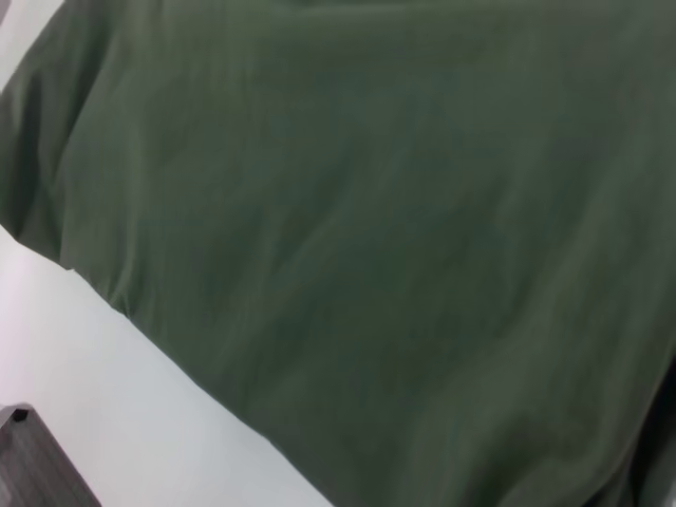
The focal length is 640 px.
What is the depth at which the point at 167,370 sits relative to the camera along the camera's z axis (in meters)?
0.349

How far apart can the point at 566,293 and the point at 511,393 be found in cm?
3.8

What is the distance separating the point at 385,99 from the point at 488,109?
0.162 feet

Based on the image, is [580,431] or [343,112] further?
[343,112]

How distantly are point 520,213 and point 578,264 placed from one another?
1.12 inches

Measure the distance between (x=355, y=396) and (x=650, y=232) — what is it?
0.393 ft

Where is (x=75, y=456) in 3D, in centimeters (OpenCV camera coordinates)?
(-15.8, 11.9, 38.2)

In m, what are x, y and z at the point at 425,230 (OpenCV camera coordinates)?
(0.032, -0.010, 0.250)

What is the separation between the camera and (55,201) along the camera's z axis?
0.432m

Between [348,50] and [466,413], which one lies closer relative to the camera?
[466,413]

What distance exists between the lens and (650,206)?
20.6 centimetres

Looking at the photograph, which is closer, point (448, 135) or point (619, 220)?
point (619, 220)

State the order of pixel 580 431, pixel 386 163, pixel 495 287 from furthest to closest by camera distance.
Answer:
pixel 386 163, pixel 495 287, pixel 580 431

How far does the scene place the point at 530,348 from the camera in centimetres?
21.6

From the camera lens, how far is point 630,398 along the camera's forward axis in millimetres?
195

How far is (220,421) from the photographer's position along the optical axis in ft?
1.018

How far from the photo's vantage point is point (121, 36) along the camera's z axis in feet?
1.424

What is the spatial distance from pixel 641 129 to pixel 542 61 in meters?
0.049

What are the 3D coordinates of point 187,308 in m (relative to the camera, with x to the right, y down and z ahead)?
(-0.077, 0.026, 0.316)

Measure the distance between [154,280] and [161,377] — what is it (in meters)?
0.057

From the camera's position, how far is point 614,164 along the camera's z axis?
0.218 metres

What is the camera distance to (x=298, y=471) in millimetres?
269

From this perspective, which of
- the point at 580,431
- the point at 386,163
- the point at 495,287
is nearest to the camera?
the point at 580,431
